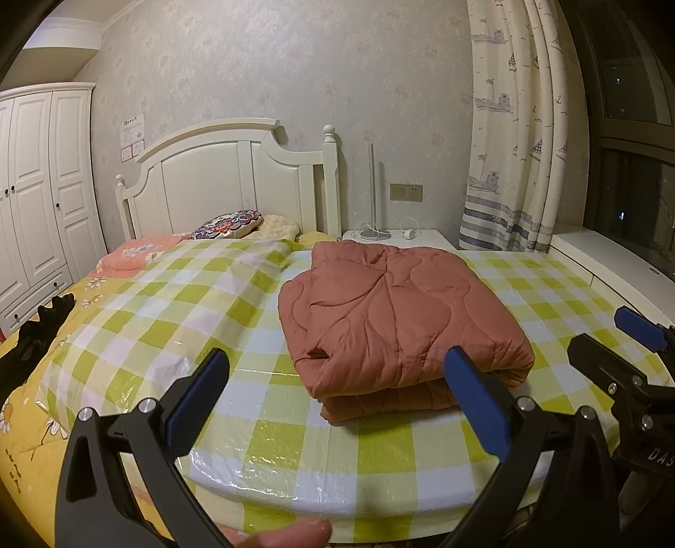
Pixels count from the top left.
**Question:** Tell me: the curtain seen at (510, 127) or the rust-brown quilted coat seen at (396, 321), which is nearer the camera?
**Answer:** rust-brown quilted coat

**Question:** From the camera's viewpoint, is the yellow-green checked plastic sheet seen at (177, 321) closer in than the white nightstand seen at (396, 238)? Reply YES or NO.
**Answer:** YES

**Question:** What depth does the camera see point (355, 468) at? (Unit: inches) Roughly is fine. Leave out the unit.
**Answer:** 8

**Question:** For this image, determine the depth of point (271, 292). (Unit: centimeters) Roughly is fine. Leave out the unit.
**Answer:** 51

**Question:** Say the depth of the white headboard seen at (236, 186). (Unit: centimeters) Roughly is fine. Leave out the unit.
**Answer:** 127

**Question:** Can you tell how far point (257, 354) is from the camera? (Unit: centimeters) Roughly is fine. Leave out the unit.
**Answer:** 35

